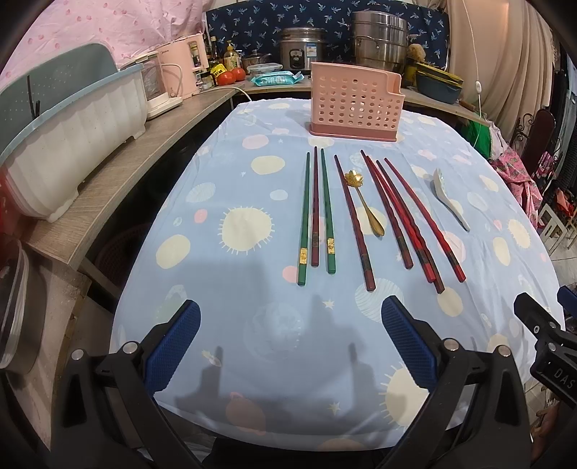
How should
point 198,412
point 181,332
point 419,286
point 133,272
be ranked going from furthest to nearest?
1. point 133,272
2. point 419,286
3. point 198,412
4. point 181,332

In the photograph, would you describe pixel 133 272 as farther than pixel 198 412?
Yes

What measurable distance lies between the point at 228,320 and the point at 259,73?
3.198 ft

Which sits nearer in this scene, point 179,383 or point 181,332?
point 181,332

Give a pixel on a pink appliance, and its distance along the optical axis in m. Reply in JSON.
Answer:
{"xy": [180, 72], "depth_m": 0.545}

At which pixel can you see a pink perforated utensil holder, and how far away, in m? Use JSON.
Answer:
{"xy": [355, 102], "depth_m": 0.347}

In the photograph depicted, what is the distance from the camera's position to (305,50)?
0.761 m

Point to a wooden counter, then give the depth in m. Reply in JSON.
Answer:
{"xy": [119, 177], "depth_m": 0.282}

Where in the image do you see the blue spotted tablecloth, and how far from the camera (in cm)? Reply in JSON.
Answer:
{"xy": [216, 288], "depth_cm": 20.5}

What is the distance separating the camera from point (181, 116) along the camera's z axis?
0.456 metres

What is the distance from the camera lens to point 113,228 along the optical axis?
1.799 feet

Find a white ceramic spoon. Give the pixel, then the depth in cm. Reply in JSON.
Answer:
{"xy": [447, 202], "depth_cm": 26.7}

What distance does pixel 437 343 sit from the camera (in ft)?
0.213

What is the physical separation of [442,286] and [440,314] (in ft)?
0.099

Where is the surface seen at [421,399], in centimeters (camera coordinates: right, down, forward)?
(11.2, 14.0, 12.3)

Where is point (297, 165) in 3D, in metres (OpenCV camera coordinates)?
(0.013, -0.107, 0.334)

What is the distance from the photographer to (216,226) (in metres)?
0.257

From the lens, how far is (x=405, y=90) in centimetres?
72.3

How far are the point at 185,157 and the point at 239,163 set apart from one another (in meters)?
0.391

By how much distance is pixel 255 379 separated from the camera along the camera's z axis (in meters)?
0.150

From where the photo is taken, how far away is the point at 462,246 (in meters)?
0.221

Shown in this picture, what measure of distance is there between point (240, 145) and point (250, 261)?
0.843 feet

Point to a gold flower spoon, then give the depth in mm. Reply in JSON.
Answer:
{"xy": [364, 201], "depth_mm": 278}
